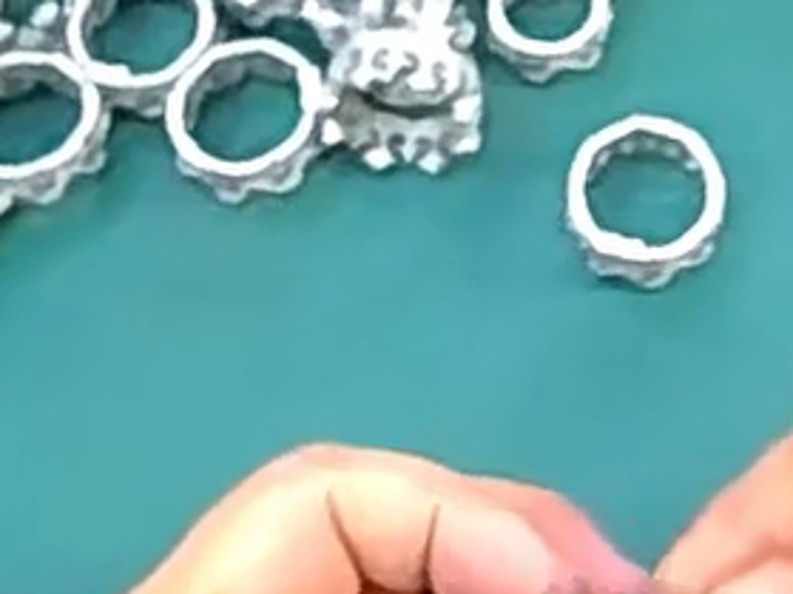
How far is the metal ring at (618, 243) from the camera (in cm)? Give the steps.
Edges: (645, 115), (646, 290)
Real size ≈ 3.1 cm
Size in pixels = √((646 − 645)² + (290 − 115)²) = 175 px
Focal length ≈ 1860 px
Depth = focal length × real size / size in pixels = 1860 × 3.1 / 175 = 32.9 cm
